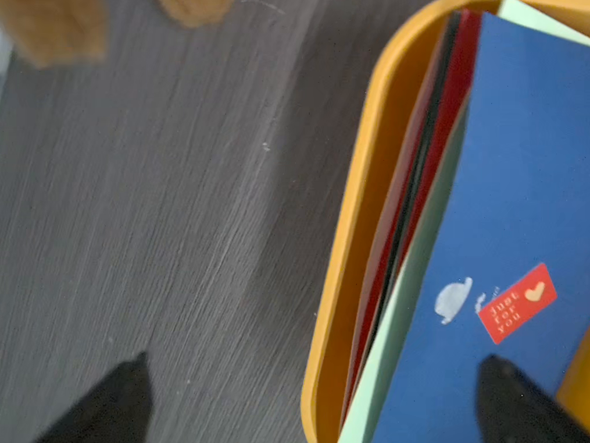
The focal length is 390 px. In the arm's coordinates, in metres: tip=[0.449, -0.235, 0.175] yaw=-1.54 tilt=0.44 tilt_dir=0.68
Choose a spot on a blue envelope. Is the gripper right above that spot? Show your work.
Blue envelope: pixel (565, 142)
Going straight down, the gripper lands at: (357, 255)
Offset right in the image ≈ 0.083 m
Offset up in the image ≈ 0.050 m
Image right, in the arm's axes = (cos(yaw), sin(yaw)) = (cos(-1.54), sin(-1.54)) = (0.031, -1.000)
Image up, in the arm's axes = (-sin(yaw), cos(yaw)) = (1.000, 0.031)
Move = offset right × image right + offset up × image up = 0.083 × (0.031, -1.000) + 0.050 × (1.000, 0.031) = (0.053, -0.081) m
Target = tip + move = (0.449, -0.235) + (0.053, -0.081) = (0.502, -0.316) m
Distance to move = √(0.053² + (-0.081)²) = 0.097 m
Lined up (within 0.02 m)? 0.097 ≥ 0.02, so no
